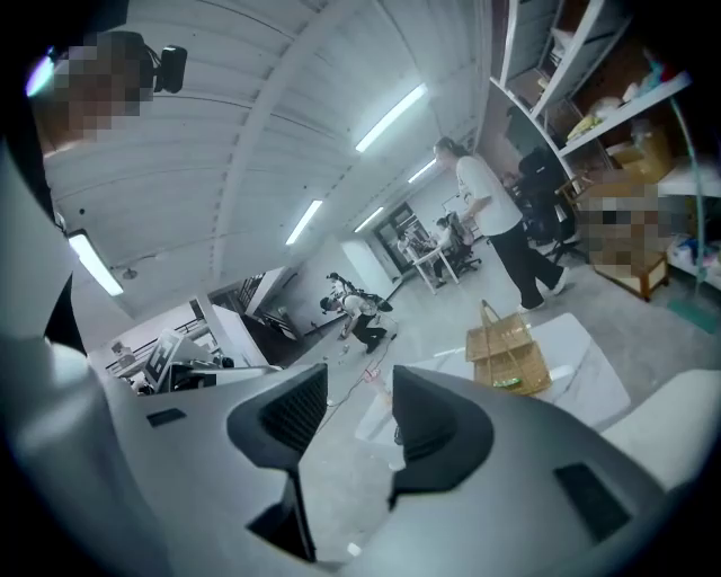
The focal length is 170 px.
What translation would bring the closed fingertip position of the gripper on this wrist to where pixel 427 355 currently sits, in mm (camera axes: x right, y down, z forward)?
(748, 745, 1662)

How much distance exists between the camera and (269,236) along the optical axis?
3.347 meters

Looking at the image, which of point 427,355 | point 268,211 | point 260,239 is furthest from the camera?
point 260,239

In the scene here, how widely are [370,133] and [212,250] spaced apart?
3112 millimetres

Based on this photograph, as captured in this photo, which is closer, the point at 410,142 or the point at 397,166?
the point at 410,142

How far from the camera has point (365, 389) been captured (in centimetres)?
171.1

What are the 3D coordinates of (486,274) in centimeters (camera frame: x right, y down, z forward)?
(213.2, -18.1, 253.8)

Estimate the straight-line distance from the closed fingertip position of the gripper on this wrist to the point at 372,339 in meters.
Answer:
2.896

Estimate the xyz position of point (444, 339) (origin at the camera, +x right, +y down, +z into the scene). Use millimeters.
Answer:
(967, 642, 1826)

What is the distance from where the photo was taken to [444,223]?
3.085 meters

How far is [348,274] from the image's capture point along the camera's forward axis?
16.503ft

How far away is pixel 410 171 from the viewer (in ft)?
13.479

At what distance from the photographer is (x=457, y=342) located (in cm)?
161.8

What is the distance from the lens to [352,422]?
51.25 inches

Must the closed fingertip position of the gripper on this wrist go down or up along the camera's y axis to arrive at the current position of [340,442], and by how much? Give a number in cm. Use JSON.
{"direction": "down", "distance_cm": 125.3}

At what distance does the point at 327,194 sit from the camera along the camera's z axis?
328.3cm

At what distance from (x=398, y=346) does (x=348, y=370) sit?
0.845 meters

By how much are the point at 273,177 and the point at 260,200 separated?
0.444 metres

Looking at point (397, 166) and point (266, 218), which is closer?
point (266, 218)

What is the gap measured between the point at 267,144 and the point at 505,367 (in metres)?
2.717

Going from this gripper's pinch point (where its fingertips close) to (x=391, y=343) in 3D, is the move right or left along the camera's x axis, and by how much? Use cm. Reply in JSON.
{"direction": "right", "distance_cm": 47.9}

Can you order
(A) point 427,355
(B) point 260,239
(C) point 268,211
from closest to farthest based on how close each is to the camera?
(A) point 427,355 < (C) point 268,211 < (B) point 260,239

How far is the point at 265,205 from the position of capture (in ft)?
7.990

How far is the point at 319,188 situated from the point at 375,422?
3487 millimetres

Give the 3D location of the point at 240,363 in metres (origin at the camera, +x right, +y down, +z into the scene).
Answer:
(-2.223, 1.441, 2.568)

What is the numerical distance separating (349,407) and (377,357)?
90.7 cm
